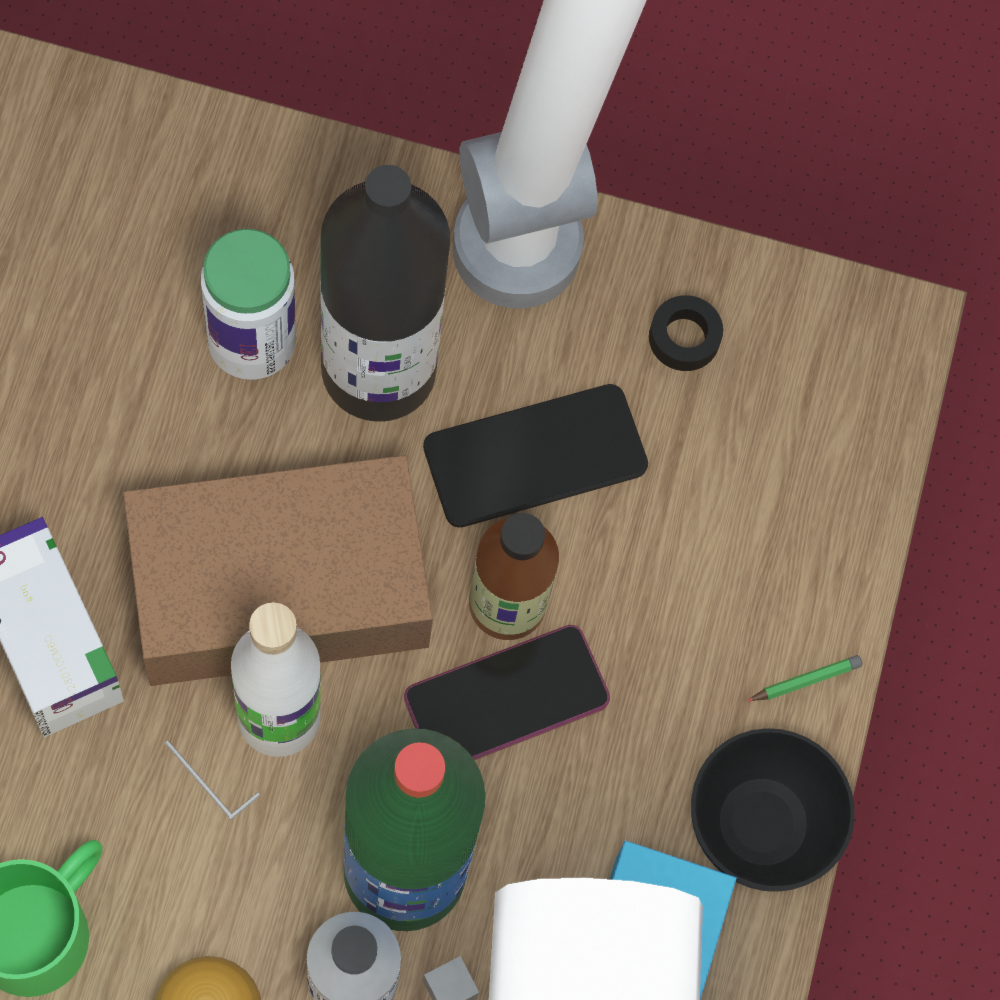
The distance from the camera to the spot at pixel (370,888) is 5.7ft.
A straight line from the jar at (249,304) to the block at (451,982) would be 1.6ft long.
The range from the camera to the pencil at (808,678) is 6.2ft.
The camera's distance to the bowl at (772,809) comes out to 6.2ft.
